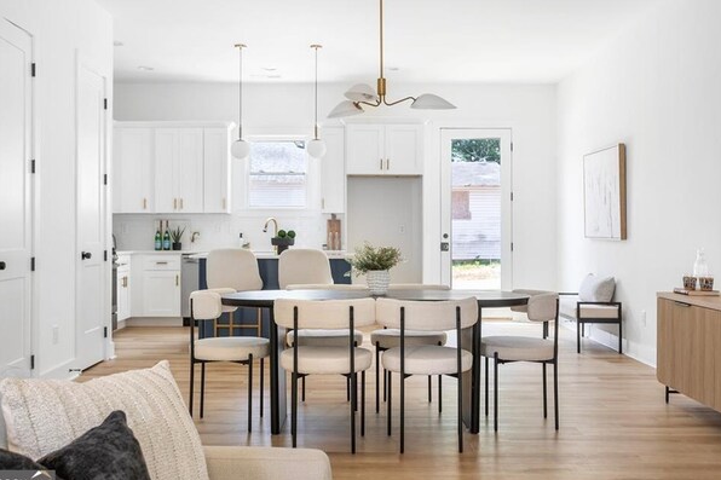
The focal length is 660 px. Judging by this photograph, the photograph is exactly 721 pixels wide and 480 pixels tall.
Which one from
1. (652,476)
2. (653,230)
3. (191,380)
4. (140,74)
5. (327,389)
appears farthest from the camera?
(140,74)

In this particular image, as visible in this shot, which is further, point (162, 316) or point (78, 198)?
point (162, 316)

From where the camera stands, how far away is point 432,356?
3571 millimetres

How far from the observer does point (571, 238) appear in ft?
26.6

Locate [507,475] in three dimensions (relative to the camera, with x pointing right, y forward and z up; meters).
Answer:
(0.69, 3.09, -1.10)

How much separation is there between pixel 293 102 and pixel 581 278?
4286mm

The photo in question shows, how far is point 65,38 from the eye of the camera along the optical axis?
5204mm

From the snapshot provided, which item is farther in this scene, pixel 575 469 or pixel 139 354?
pixel 139 354

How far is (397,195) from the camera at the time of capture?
908 centimetres

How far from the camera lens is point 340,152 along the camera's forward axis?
28.1ft

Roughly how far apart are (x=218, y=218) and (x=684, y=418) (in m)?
6.23

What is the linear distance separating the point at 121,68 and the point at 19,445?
24.6 ft

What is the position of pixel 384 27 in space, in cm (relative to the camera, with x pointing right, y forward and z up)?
(23, 631, 203)

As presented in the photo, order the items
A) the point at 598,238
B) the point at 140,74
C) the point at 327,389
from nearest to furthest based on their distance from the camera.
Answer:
1. the point at 327,389
2. the point at 598,238
3. the point at 140,74

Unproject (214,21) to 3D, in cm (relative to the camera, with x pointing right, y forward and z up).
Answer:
(-136, 620, 205)

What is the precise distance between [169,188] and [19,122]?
3.97m

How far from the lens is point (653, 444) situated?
11.7 ft

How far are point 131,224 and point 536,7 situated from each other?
18.8 ft

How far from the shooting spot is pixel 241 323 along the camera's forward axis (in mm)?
6495

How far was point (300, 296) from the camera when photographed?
403 cm

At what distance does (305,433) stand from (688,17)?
4.27 meters

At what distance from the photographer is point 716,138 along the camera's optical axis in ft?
15.5

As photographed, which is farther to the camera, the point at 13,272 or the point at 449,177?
the point at 449,177
